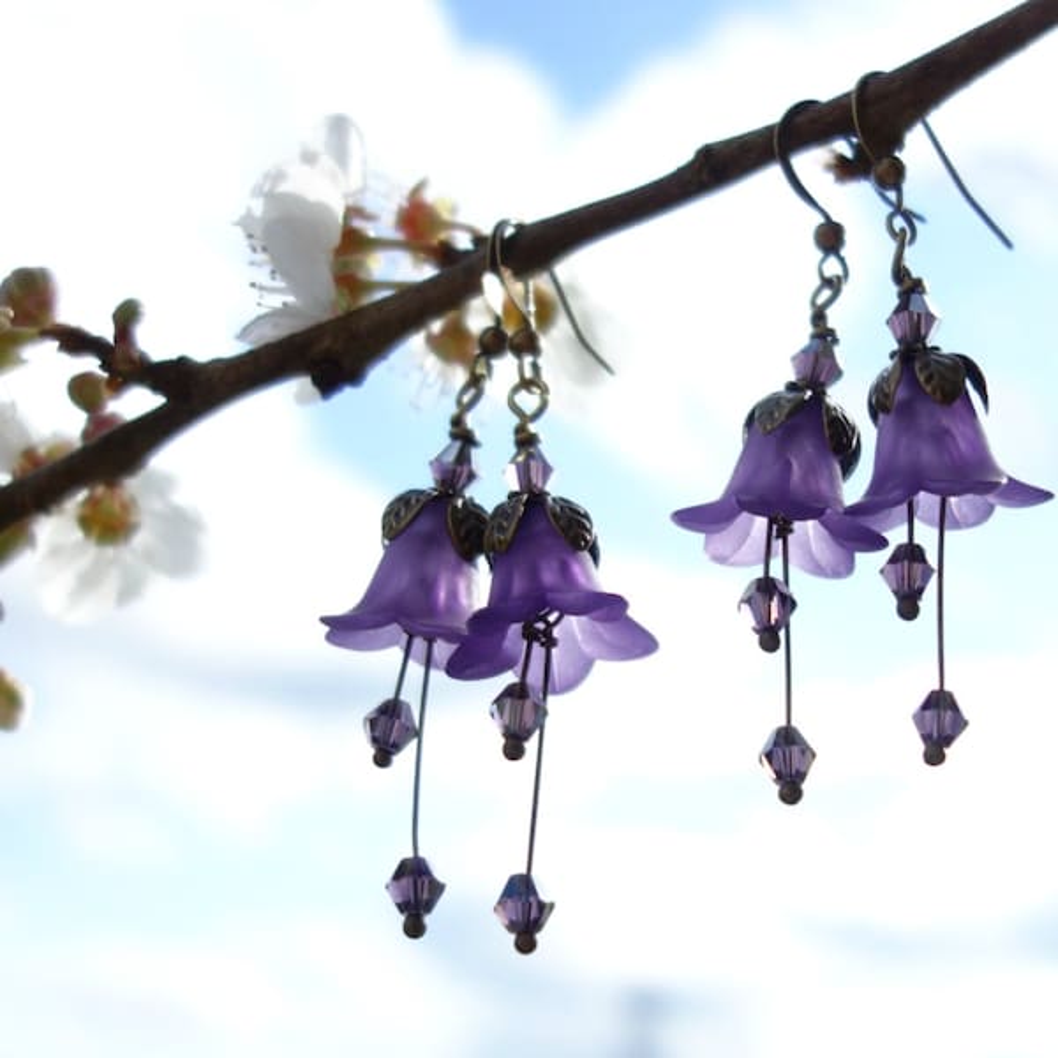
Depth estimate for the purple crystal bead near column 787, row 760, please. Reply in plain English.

Relative to the camera, the purple crystal bead near column 787, row 760 sits at a depth of 209mm.

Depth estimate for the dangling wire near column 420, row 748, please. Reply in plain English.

Relative to the camera, the dangling wire near column 420, row 748 sits at a depth of 220mm.

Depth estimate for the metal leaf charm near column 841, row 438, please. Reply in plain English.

Relative to the camera, the metal leaf charm near column 841, row 438 sits at a depth of 222mm.

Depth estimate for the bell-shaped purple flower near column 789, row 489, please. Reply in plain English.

Relative to the camera, the bell-shaped purple flower near column 789, row 489 sits at a depth of 217mm.

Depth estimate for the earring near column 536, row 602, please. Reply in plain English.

Relative to the camera, the earring near column 536, row 602 sits at a depth of 218mm.

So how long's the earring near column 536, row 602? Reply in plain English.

Measured end to end, the earring near column 536, row 602 is approximately 54mm.

